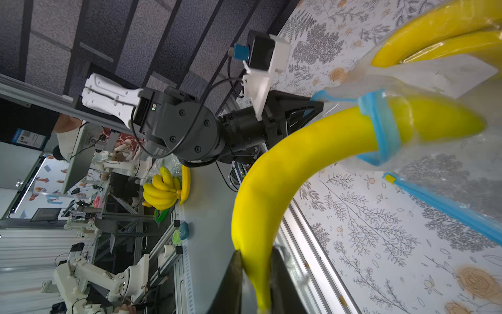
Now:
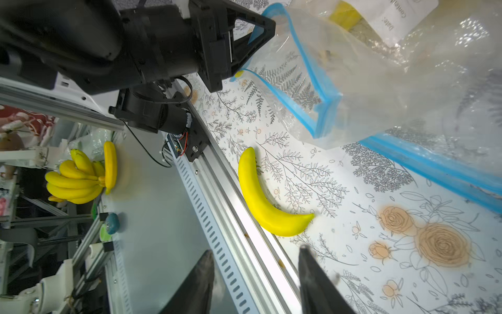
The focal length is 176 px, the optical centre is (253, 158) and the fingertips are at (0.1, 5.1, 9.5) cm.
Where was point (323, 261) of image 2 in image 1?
[390, 308]
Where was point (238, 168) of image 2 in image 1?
[301, 202]
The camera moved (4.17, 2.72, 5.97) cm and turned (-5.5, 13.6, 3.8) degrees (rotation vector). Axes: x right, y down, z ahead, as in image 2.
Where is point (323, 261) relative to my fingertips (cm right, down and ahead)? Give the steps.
In image 1: (390, 308)
Lens distortion: small, but non-square pixels can throw off triangulation
Depth ≈ 23.5 cm
Right of the camera ≈ 9.3 cm
Down from the camera ≈ 12.8 cm
Offset = (right, down, depth) - fingertips = (9.3, 12.8, 23.5) - (0.1, 5.1, 9.5) = (9.2, 7.7, 14.0) cm
Between the fingers? no
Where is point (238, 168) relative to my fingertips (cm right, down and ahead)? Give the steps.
In image 1: (301, 202)
Lens distortion: small
Without the rotation = (301, 202) rotated by (5.5, -13.6, -3.8) degrees = (260, 181)
Parallax in x = 260 - 238 = 22 px
Pixels from centre = 260 - 253 = 7 px
Depth = (focal length · move right - pixels from centre · move ahead) / parallax = (176 · 4.17 - 7 · 5.97) / 22 = (733.92 - 41.79) / 22 = 692.13 / 22 = 31.5 cm
Right of the camera ≈ -2.7 cm
Down from the camera ≈ 1.6 cm
Offset = (right, down, depth) - fingertips = (-2.7, 1.6, 31.5) - (0.1, 5.1, 9.5) = (-2.8, -3.5, 22.0) cm
Between the fingers? no
